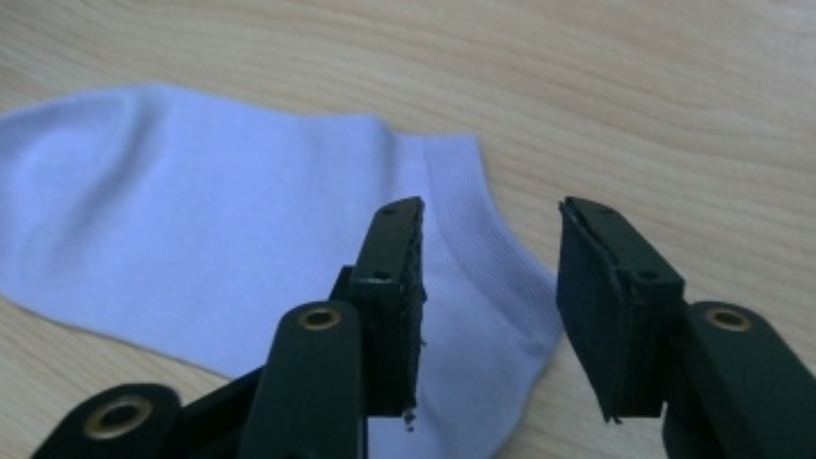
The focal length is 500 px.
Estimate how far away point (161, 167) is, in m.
0.16
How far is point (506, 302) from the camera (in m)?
0.14
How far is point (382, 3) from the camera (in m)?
0.19
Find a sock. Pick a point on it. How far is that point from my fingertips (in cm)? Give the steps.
Where the fingertips would meet: at (488, 234), depth ≈ 11.2 cm
Sock: at (172, 204), depth ≈ 15.1 cm
Ahead = object depth - fingertip depth = 15.1 - 11.2 = 3.9 cm
Right of the fingertips ≈ -9.3 cm
Down from the fingertips ≈ -0.7 cm
Straight-line distance = √(ahead² + right² + down²) = √(3.9² + (-9.3)² + (-0.7)²) = 10.1 cm
